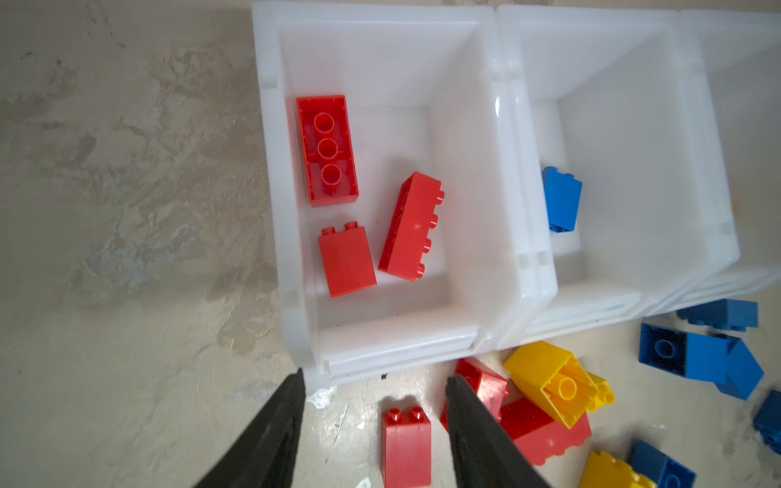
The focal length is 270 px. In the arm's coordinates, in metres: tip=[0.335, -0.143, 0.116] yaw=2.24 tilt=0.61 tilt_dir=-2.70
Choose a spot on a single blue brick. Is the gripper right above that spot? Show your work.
Single blue brick: pixel (561, 198)
Going straight down, the gripper lands at: (358, 349)
Gap right in the picture ≈ 0.156 m
Gap up in the picture ≈ 0.091 m
Picture right, in the arm's axes = (cos(yaw), sin(yaw)) = (cos(2.24), sin(2.24)) = (-0.620, 0.784)
Picture up, in the arm's axes = (-sin(yaw), cos(yaw)) = (-0.784, -0.620)
Move = gap right · picture right + gap up · picture up = 0.156 · (-0.620, 0.784) + 0.091 · (-0.784, -0.620) = (-0.168, 0.066) m
New position = tip + move = (0.335, -0.143) + (-0.168, 0.066) = (0.167, -0.077) m
Distance to move = √((-0.168)² + 0.066²) = 0.180 m
Lined up (within 0.02 m)? 0.180 ≥ 0.02, so no
